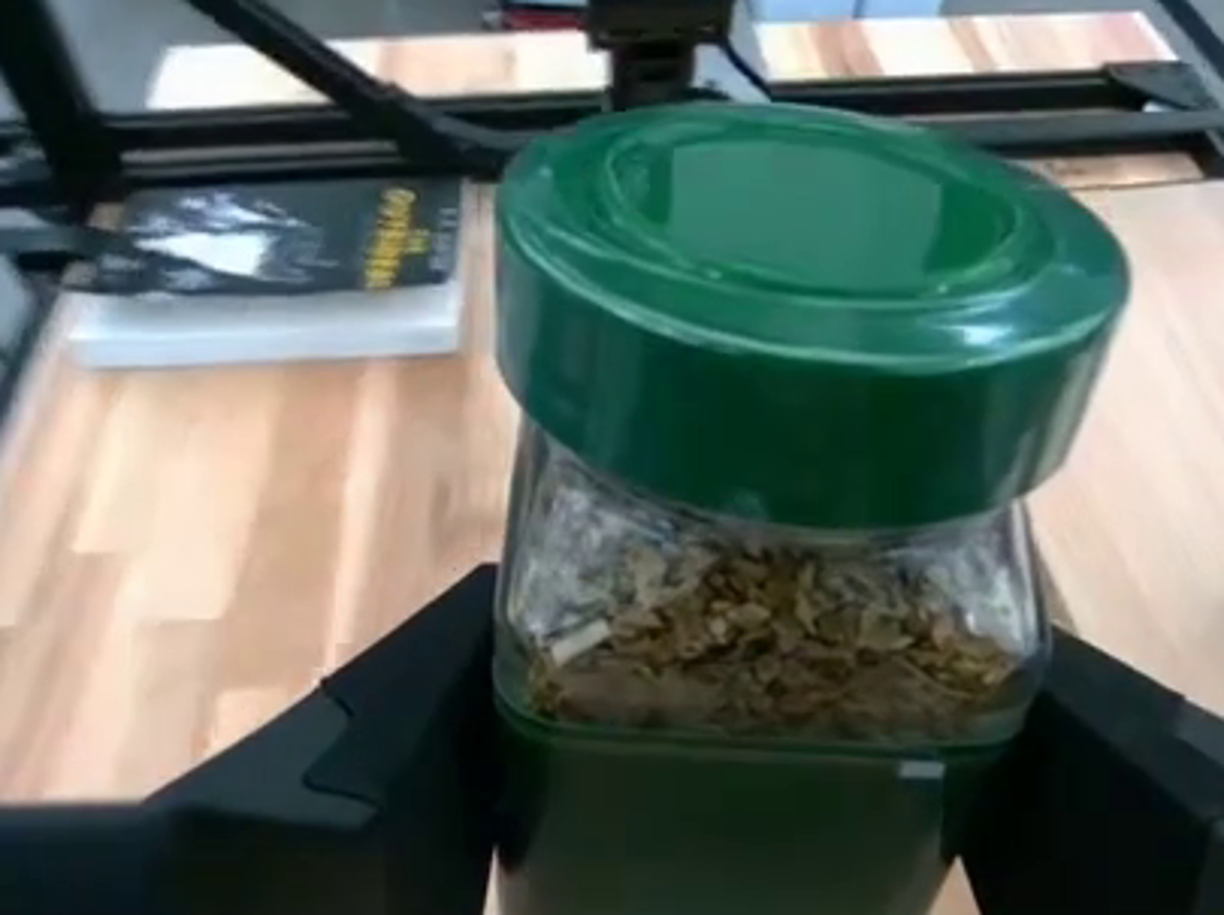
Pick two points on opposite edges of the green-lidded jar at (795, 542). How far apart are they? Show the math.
Physical span ~ 3.9 cm
Edges: (509, 542), (1029, 542)
Apparent span = 1029 - 509 = 520 px
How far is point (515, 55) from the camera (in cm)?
72.7
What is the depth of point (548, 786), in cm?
7.6
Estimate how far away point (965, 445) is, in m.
0.060
